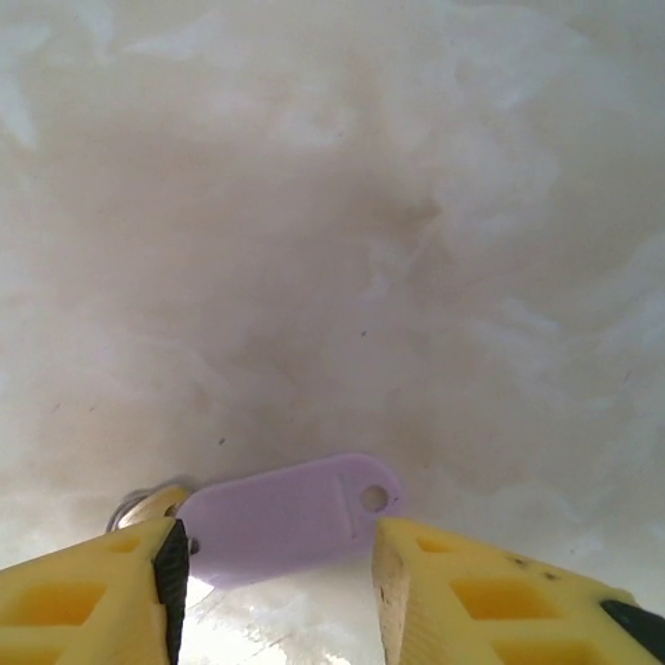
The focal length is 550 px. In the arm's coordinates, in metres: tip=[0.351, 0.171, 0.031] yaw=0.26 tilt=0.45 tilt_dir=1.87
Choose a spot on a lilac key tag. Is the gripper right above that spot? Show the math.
Lilac key tag: pixel (283, 516)
Going straight down, the gripper lands at: (280, 505)
Gap right in the picture ≈ 0.000 m
Gap up in the picture ≈ -0.002 m
Picture right, in the arm's axes = (cos(yaw), sin(yaw)) = (cos(0.26), sin(0.26)) = (0.966, 0.257)
Picture up, in the arm's axes = (-sin(yaw), cos(yaw)) = (-0.257, 0.966)
Move = gap right × picture right + gap up × picture up = 0.000 × (0.966, 0.257) + (-0.002) × (-0.257, 0.966) = (0.001, -0.002) m
Goal = tip + move = (0.351, 0.171) + (0.001, -0.002) = (0.352, 0.169) m
Length of the move = √(0.001² + (-0.002)²) = 0.002 m
Lined up (within 0.02 m)? 0.002 < 0.02, so yes
